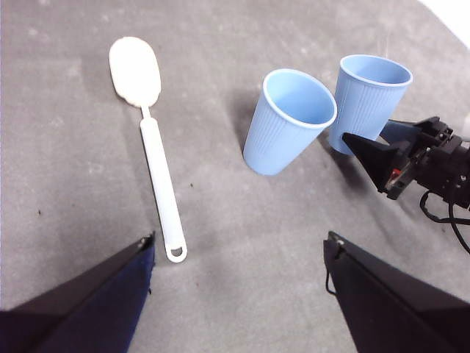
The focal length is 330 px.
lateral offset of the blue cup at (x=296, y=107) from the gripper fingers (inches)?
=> The off-center distance of the blue cup at (x=296, y=107) from the gripper centerline is 2.6 inches to the right.
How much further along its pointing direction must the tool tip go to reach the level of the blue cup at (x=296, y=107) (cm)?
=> The approach depth from the fingertips to the blue cup at (x=296, y=107) is about 28.2 centimetres.
